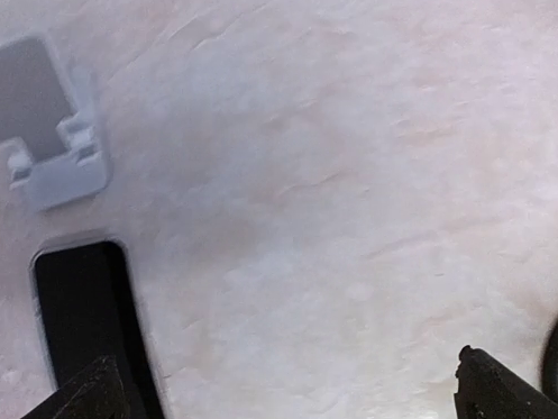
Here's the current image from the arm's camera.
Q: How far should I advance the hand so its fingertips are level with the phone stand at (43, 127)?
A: 14.6 cm
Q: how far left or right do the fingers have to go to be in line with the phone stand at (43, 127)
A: left by 15.1 cm
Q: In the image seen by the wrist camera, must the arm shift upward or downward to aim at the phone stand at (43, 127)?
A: up
